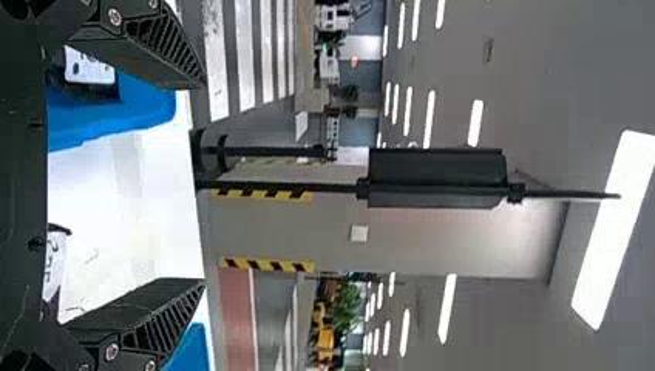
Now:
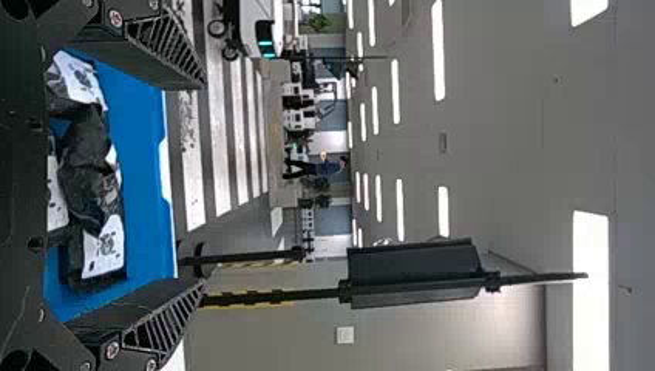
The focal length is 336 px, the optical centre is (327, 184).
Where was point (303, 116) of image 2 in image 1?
[336, 15]
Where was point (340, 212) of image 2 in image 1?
[366, 125]
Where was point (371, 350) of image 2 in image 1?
[383, 248]
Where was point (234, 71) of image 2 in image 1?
out of view
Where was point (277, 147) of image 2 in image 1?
[306, 47]
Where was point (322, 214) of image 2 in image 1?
[347, 124]
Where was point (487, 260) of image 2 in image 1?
[513, 175]
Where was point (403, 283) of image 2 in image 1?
[424, 185]
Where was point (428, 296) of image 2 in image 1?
[447, 200]
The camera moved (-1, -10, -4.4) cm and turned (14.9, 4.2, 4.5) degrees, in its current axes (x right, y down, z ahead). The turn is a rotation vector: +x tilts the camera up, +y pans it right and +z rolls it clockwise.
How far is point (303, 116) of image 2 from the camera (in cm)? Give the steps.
Same point in image 1: (336, 15)
Lens distortion: small
With the camera's turn undone = (336, 15) rotated by (-14.9, -4.2, -4.5) degrees = (303, 114)
Shift in y = 114 - 116 = -2 px, too small to triangulate
Depth ≈ 1037.7 cm
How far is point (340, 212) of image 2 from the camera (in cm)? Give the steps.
Same point in image 1: (366, 125)
Lens distortion: small
With the camera's turn undone = (366, 125) rotated by (-14.9, -4.2, -4.5) degrees = (340, 211)
Shift in y = 211 - 212 = -1 px, too small to triangulate
Depth ≈ 1219.3 cm
